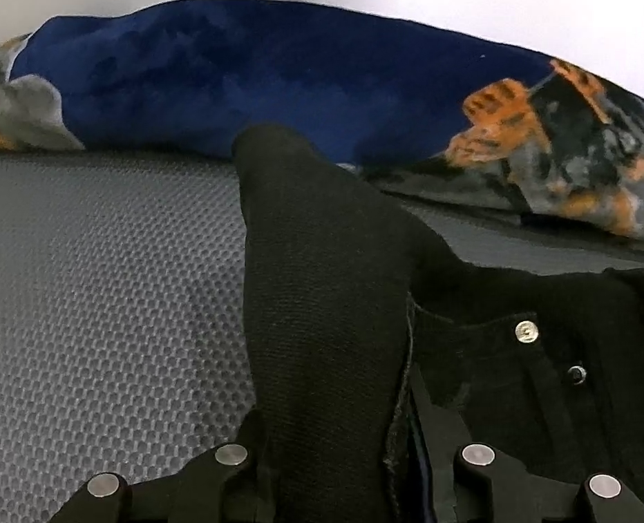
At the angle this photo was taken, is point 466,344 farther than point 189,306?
No

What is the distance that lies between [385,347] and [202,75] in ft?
0.682

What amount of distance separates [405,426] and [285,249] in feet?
0.174

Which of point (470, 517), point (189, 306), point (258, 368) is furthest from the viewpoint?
point (189, 306)

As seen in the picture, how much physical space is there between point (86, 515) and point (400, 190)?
0.270 m

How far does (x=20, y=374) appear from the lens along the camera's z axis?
0.159 metres

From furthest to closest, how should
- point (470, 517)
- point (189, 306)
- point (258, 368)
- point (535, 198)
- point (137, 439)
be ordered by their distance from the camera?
point (535, 198) → point (189, 306) → point (137, 439) → point (258, 368) → point (470, 517)

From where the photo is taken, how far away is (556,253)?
0.294 metres

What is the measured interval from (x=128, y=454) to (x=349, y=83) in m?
0.228

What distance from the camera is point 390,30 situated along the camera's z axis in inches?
9.41

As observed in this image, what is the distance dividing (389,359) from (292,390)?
0.024 m

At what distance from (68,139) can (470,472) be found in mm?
298

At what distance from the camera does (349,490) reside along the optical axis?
78 millimetres

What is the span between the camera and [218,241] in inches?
9.39

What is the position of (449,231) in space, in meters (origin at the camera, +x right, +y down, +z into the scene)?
(0.087, -0.021, 0.283)

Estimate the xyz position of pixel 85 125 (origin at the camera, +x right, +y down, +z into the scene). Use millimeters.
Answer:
(-158, -89, 243)

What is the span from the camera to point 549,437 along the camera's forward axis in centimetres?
13.6

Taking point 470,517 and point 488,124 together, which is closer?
point 470,517

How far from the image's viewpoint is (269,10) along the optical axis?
0.234 meters

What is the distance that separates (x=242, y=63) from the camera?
0.234 m

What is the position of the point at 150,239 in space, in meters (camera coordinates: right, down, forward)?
(-0.097, -0.012, 0.229)

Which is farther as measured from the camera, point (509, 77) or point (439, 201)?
point (439, 201)

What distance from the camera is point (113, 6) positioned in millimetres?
285
